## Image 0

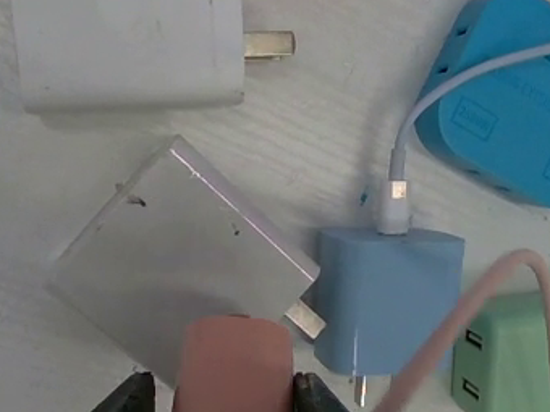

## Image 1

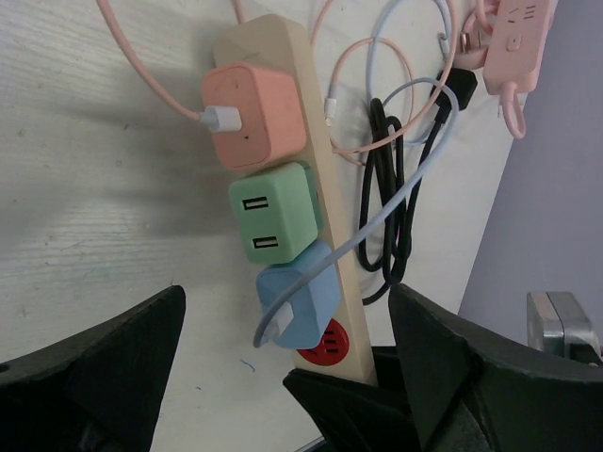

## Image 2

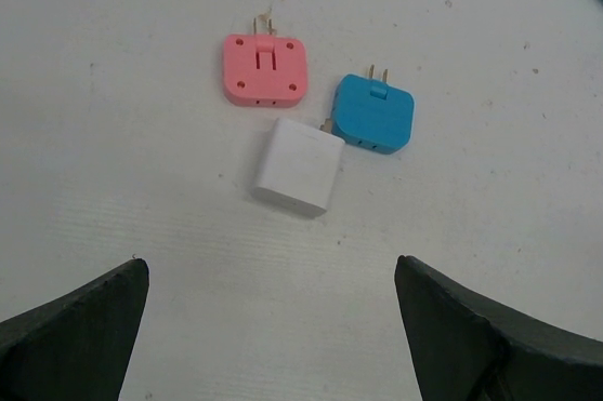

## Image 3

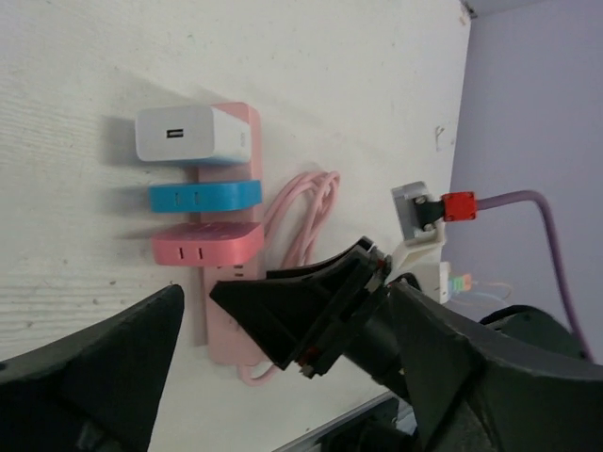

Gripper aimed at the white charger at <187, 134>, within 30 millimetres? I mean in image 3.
no
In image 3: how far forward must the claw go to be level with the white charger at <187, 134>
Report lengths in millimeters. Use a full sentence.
Depth-wise, along the approach, the white charger at <187, 134> lies in front of the fingers by 104 millimetres.
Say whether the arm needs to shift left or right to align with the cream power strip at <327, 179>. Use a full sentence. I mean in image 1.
Relative to my fingers, the cream power strip at <327, 179> is on my right.
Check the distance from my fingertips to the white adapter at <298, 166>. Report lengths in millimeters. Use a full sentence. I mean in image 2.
The distance from the fingertips to the white adapter at <298, 166> is 152 millimetres.
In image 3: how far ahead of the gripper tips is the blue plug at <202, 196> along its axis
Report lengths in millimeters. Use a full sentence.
The blue plug at <202, 196> lies ahead of the gripper tips, along the gripper axis, by 77 millimetres.
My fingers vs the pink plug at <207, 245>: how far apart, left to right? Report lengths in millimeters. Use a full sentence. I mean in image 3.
The lateral move that lines the hand up with the pink plug at <207, 245> is 52 millimetres left.
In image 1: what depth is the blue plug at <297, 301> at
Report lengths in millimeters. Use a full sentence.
The camera depth at the blue plug at <297, 301> is 168 millimetres.
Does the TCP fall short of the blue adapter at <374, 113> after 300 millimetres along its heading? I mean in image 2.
no
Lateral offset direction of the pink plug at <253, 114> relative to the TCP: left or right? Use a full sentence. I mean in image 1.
With respect to the fingers, the pink plug at <253, 114> is located on the left.
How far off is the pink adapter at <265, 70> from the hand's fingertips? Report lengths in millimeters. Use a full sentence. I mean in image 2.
The distance from the fingertips to the pink adapter at <265, 70> is 210 millimetres.
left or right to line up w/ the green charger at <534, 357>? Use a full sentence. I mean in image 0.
The lateral correction needed for the green charger at <534, 357> is to the right.
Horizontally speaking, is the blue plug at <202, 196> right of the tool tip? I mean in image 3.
no
